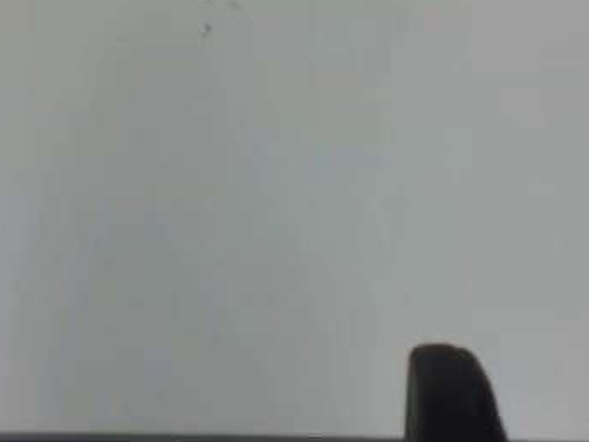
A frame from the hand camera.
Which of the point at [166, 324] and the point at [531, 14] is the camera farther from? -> the point at [531, 14]
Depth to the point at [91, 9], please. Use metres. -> 0.561 m
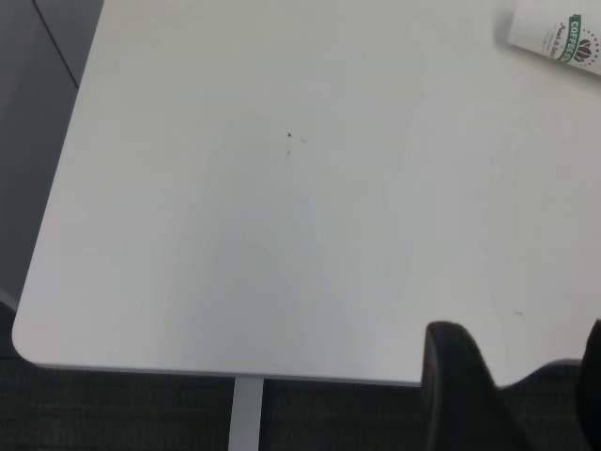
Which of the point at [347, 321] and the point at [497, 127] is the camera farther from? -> the point at [497, 127]
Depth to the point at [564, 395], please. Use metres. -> 1.235 m
